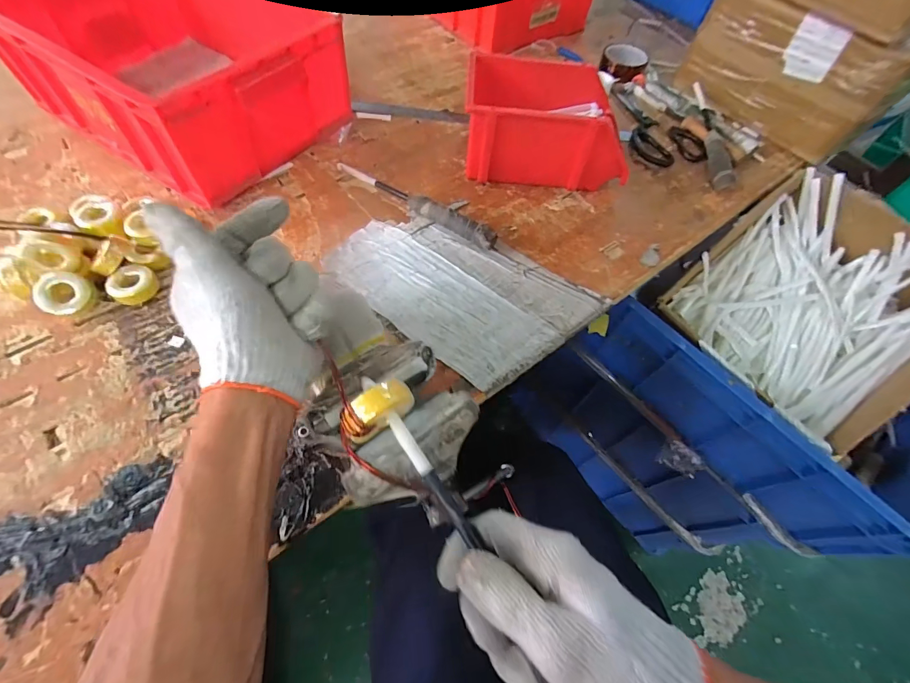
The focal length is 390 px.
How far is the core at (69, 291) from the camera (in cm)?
43.1
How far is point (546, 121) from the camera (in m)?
0.545
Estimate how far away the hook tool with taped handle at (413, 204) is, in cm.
55.5
